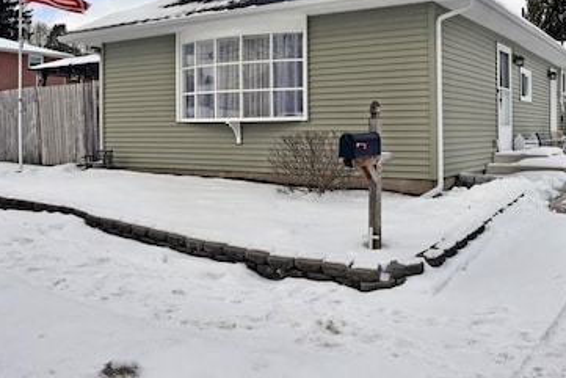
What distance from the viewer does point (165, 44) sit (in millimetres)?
9427

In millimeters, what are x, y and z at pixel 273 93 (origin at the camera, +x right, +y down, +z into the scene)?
(-129, -1480, 7991)

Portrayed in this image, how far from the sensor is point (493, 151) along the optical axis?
8.58 metres

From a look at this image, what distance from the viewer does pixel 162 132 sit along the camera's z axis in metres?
9.74

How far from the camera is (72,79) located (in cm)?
2477

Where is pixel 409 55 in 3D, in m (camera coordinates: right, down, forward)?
(1.69, -1.78, 6.61)

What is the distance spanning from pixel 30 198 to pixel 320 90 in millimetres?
4011

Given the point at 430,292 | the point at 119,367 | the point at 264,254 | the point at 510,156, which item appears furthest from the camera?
the point at 510,156

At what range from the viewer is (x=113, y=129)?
10.6 m

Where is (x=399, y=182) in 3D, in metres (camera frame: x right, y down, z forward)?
(1.59, -0.09, 6.96)

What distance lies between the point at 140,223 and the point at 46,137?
7.60m

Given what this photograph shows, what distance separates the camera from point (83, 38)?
10267 mm

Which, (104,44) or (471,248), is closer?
(471,248)

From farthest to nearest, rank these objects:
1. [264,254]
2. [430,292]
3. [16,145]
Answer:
1. [16,145]
2. [264,254]
3. [430,292]

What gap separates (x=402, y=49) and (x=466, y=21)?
4.89 feet

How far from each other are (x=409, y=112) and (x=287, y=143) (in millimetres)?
1816

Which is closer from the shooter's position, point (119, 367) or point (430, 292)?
point (119, 367)

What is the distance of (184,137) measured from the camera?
941cm

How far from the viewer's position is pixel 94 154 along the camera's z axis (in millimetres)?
10918

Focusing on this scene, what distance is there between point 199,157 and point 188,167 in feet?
1.08

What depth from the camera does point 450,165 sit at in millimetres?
7036

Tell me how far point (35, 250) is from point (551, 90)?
12282 millimetres

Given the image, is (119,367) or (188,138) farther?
(188,138)
